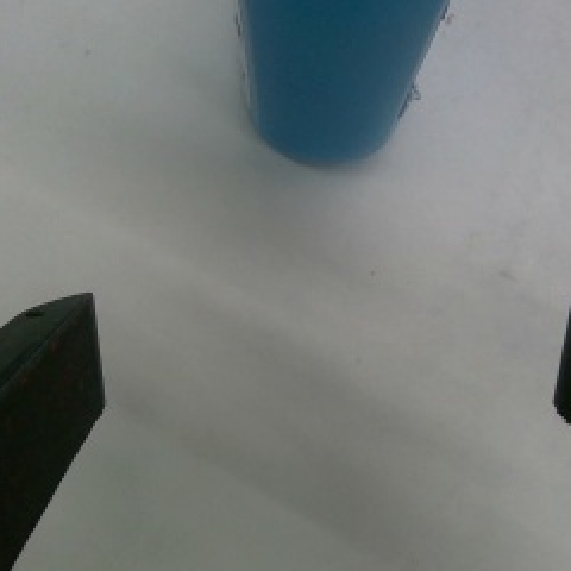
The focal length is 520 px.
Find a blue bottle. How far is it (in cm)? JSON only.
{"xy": [334, 51], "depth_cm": 9.6}
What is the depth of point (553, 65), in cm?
16.0
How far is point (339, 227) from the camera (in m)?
0.153
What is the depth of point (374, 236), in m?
0.152
